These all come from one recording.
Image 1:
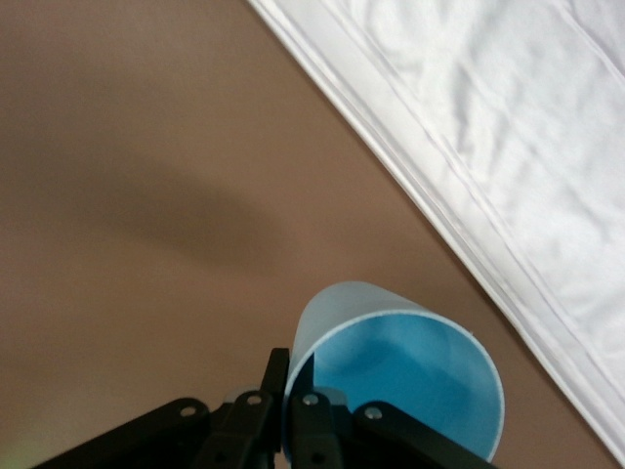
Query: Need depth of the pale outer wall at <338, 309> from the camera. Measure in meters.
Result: about 0.151 m
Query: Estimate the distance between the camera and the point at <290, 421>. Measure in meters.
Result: about 0.119 m
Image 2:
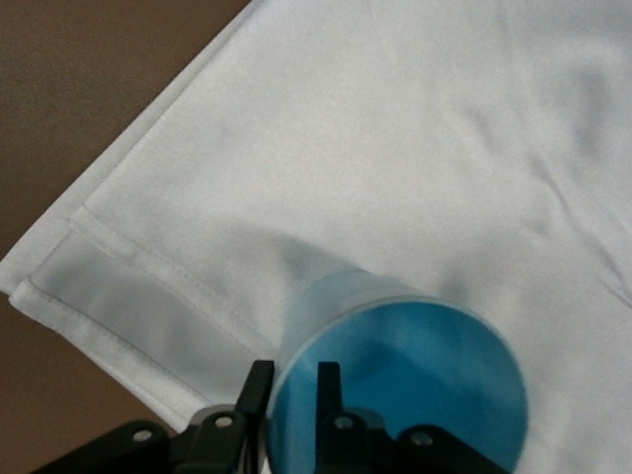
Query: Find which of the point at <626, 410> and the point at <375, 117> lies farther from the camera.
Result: the point at <626, 410>
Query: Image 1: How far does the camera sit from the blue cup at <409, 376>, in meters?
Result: about 0.194 m
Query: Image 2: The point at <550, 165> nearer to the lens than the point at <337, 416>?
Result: no
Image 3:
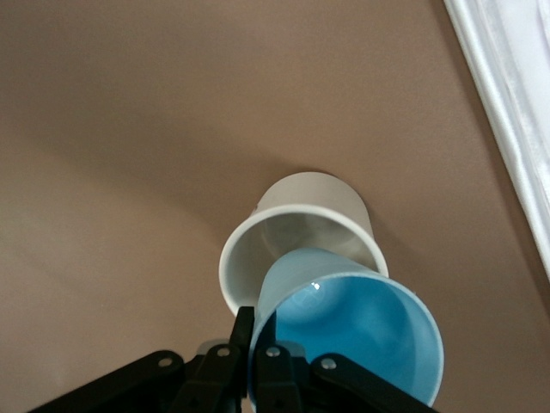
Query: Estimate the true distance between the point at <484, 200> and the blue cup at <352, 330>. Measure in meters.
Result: about 0.135 m
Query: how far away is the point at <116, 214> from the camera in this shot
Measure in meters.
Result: about 0.281 m
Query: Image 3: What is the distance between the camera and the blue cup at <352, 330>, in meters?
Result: about 0.196 m
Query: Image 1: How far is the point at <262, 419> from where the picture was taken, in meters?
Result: about 0.107 m
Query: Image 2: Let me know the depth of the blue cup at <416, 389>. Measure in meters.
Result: about 0.196 m
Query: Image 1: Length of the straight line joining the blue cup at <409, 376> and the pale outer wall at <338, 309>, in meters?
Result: about 0.072 m
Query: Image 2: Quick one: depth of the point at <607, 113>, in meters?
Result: about 0.224 m
